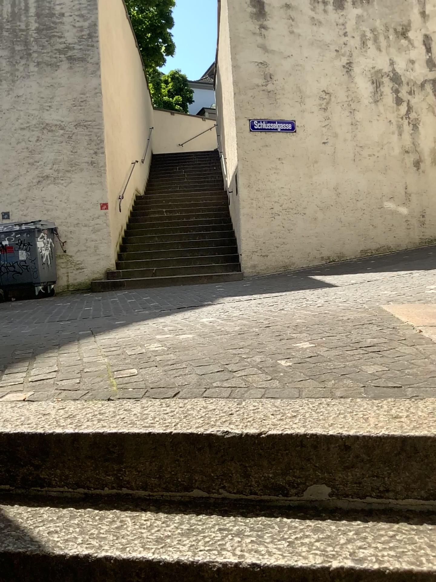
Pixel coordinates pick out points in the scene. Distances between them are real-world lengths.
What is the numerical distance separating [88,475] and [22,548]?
26 cm

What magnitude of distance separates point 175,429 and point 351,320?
1.85 m

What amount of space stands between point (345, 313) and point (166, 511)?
7.29 feet

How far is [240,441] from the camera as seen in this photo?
50.3 inches

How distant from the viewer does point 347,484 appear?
1.24m

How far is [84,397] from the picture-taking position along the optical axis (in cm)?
167

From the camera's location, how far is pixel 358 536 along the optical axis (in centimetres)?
109

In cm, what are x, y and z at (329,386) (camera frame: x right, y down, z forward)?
(37, 33, 162)

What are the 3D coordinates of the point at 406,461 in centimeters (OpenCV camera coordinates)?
(46, 43, 120)

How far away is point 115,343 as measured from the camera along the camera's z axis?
2588 millimetres

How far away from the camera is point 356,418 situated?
132 cm

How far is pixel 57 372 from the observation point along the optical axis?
2039 mm

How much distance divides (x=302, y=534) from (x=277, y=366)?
0.86 meters

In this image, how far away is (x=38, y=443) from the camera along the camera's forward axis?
1397mm

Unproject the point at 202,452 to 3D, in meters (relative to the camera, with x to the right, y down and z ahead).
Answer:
(-0.05, 0.44, 1.30)

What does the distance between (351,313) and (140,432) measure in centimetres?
217

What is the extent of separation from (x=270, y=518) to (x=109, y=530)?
0.40 m

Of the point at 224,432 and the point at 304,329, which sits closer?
the point at 224,432

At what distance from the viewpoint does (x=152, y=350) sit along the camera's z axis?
2.36 m
